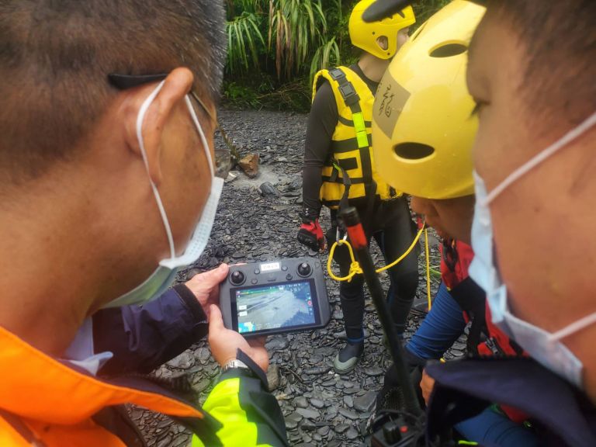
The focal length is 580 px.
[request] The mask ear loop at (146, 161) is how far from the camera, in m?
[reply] 0.313 metres
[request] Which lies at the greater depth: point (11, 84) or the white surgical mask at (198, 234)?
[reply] the white surgical mask at (198, 234)
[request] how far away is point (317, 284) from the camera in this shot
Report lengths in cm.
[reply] 54.4 centimetres
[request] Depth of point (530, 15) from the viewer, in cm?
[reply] 25.0 centimetres
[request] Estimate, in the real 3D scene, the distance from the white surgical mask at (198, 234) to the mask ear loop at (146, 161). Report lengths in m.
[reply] 0.078 metres
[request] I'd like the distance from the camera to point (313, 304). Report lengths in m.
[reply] 0.537 metres
